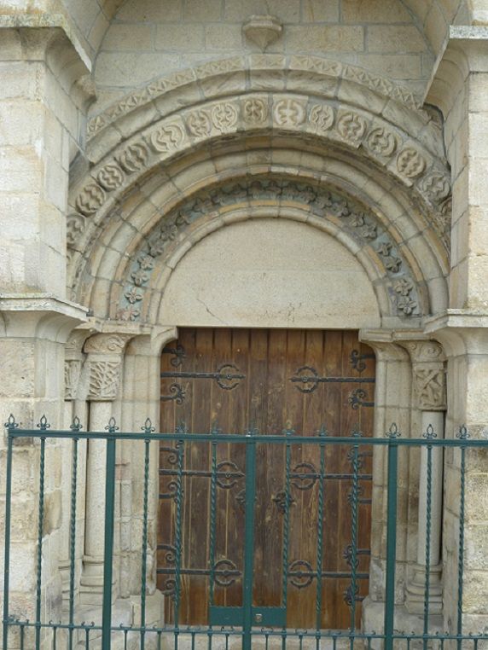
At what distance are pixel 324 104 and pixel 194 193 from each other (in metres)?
0.99

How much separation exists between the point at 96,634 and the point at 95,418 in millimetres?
1304

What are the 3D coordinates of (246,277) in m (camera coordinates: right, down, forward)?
(0.02, -0.31, 5.37)

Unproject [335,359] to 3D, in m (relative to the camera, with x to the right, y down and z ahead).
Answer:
(0.61, 0.23, 5.49)

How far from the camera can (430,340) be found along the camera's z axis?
505 centimetres

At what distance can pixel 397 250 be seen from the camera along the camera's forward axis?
17.3 ft

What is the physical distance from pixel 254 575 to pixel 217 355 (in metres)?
1.49

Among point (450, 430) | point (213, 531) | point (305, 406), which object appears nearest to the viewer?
point (213, 531)

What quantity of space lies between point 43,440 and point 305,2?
10.1 ft

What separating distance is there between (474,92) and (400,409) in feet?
6.63

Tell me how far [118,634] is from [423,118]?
143 inches

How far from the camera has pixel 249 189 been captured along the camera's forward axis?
5398 mm

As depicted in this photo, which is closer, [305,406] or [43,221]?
[43,221]

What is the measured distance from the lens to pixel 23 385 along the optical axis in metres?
4.22

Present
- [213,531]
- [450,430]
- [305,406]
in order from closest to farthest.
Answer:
[213,531]
[450,430]
[305,406]

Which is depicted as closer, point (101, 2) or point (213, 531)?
point (213, 531)

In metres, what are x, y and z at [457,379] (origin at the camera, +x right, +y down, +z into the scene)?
(1.16, 0.29, 4.45)

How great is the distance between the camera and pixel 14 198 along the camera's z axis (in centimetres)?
424

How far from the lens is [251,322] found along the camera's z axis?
5352 millimetres

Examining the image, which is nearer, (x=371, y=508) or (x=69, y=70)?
(x=69, y=70)

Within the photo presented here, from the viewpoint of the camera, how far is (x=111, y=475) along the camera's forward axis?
4078mm

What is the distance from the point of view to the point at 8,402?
166 inches

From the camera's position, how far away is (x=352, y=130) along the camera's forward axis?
494 centimetres
